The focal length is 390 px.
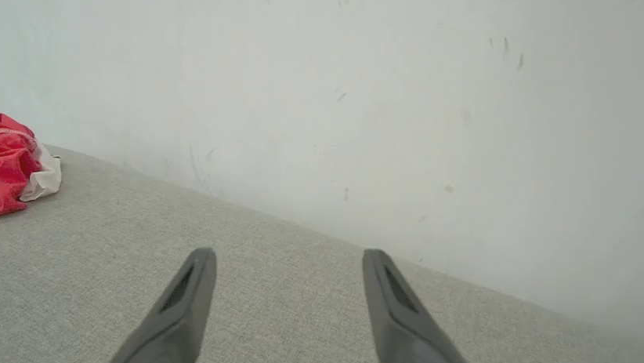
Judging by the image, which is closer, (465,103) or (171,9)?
(465,103)

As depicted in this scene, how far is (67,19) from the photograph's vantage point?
0.631m

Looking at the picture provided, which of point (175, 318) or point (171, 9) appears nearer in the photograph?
point (175, 318)

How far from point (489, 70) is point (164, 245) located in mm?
367

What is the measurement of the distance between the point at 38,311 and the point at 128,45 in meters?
0.473

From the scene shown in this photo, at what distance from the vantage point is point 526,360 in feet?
0.903

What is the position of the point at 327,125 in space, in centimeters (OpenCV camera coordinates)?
(0.6, -7.0, 51.6)

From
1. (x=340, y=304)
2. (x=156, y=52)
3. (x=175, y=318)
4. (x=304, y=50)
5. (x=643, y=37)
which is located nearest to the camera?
(x=175, y=318)

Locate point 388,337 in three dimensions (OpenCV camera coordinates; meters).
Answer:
(0.015, 0.035, 0.085)

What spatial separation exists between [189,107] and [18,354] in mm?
440

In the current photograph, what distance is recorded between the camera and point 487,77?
43.0 cm

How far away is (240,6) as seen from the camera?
511 millimetres

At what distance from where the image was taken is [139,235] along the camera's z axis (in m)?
0.349

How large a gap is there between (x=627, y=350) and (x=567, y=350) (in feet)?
0.198

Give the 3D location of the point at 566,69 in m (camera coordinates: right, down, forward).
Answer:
(0.233, -0.106, 0.402)

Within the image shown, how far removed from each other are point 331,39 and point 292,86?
0.074 m

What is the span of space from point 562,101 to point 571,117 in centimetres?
1.9

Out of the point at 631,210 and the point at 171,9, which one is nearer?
the point at 631,210

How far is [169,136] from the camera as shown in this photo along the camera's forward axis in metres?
0.625

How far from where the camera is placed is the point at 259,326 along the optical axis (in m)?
0.257

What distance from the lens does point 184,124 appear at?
23.86 inches

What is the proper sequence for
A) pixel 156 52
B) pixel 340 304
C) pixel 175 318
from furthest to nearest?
pixel 156 52, pixel 340 304, pixel 175 318

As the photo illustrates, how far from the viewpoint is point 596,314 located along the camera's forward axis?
45.4 centimetres
